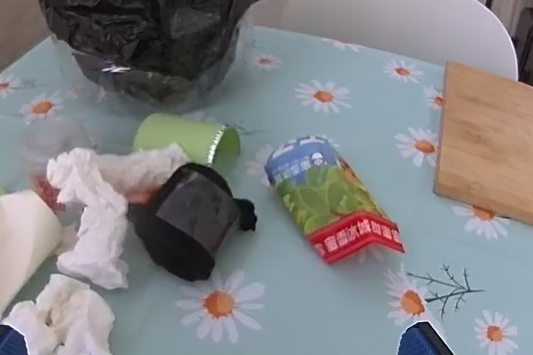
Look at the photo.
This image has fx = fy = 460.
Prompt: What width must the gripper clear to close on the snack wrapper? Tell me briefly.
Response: Looks like 6.2 centimeters.

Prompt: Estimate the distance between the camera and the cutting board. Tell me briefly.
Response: Roughly 41.5 centimeters from the viewpoint.

